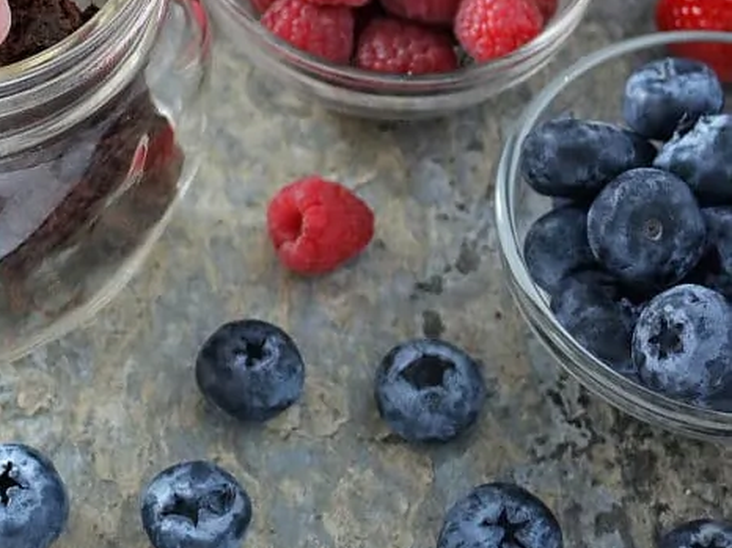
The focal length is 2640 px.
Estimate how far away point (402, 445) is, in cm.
47.1
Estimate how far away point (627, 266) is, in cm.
46.0
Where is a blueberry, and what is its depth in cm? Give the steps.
Position in the image: (580, 156)
Endpoints: (520, 162), (654, 148)
Size in the image = √((654 − 520)² + (162 − 148)²) = 135 px
Physical size ≈ 2.4 cm
Distance = focal length × physical size ÷ size in the image = 2640 × 2.4 ÷ 135 = 46.9 cm
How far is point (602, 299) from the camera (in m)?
0.466
